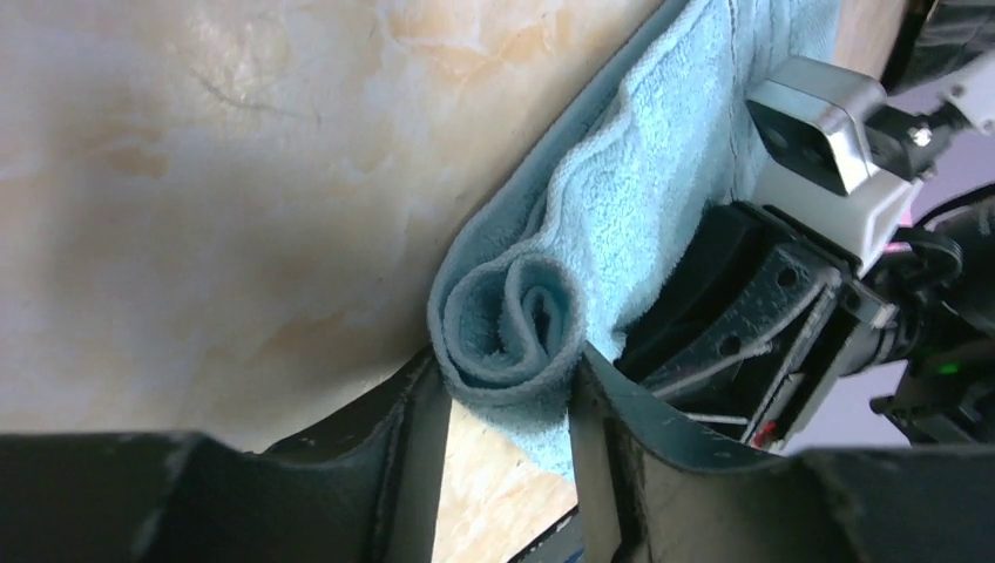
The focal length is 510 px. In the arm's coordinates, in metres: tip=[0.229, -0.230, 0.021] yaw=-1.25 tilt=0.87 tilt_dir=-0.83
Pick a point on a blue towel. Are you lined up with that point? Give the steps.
Blue towel: pixel (506, 351)
Spot straight below the gripper: (469, 325)
Offset right in the image ≈ -0.009 m (measured parallel to the ground, though from here the point appears right of the landing spot)
Offset up in the image ≈ 0.009 m (measured parallel to the ground, though from here the point appears below the landing spot)
Image right, in the arm's axes = (cos(yaw), sin(yaw)) = (cos(-1.25), sin(-1.25)) = (0.315, -0.949)
Image up, in the arm's axes = (-sin(yaw), cos(yaw)) = (0.949, 0.315)
Move = offset right · image right + offset up · image up = -0.009 · (0.315, -0.949) + 0.009 · (0.949, 0.315) = (0.006, 0.011) m
Goal = tip + move = (0.229, -0.230) + (0.006, 0.011) = (0.235, -0.219) m
Distance to move = √(0.006² + 0.011²) = 0.013 m
Lined up (within 0.02 m)? 0.013 < 0.02, so yes
